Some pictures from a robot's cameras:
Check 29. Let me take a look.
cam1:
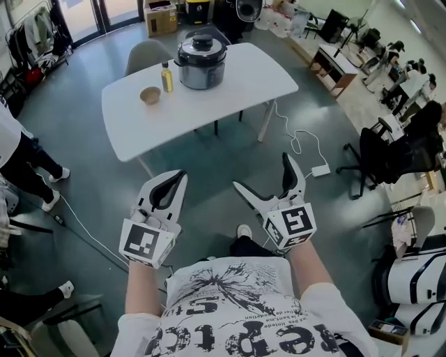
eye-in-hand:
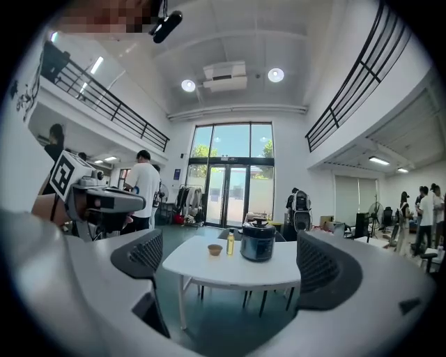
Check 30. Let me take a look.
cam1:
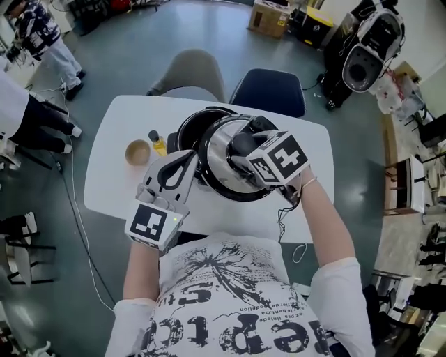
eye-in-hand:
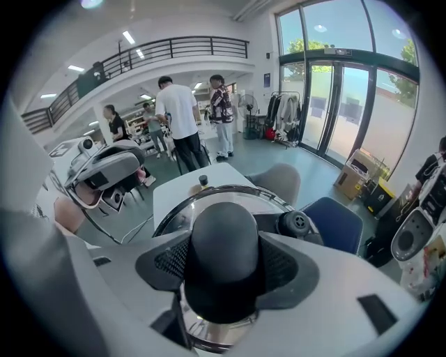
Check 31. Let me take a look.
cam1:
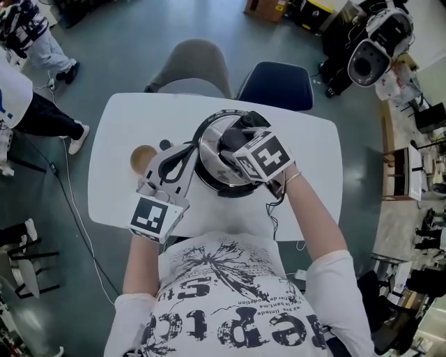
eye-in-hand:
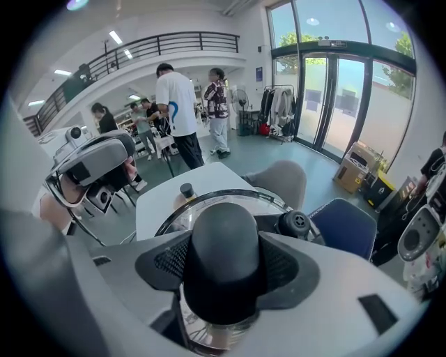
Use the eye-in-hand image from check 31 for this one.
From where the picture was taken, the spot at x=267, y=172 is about 0.83m away.
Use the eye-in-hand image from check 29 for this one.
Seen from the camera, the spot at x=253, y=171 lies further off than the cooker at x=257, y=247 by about 3.77m.
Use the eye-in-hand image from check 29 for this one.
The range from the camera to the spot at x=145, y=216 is 1.37m.
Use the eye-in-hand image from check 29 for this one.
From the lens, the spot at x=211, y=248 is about 0.81m away.
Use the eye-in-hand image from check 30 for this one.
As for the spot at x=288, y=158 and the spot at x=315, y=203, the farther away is the spot at x=288, y=158.
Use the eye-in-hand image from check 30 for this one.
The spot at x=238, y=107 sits 4.15m from the camera.
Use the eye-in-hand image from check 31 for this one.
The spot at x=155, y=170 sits 2.61m from the camera.
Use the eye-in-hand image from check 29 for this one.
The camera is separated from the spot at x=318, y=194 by 3.42m.
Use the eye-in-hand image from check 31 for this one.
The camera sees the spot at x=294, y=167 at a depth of 0.67m.
